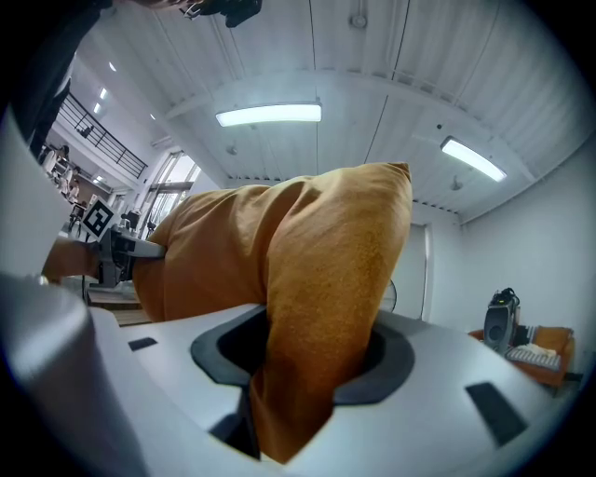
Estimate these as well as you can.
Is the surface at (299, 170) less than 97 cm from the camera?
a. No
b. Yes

a

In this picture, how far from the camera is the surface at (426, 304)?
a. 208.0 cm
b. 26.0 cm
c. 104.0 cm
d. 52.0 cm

a

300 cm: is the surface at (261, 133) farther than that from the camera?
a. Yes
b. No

b

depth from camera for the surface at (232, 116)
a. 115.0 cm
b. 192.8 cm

a

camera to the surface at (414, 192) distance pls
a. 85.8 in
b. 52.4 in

a

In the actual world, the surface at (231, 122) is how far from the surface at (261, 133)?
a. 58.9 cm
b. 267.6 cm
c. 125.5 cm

a

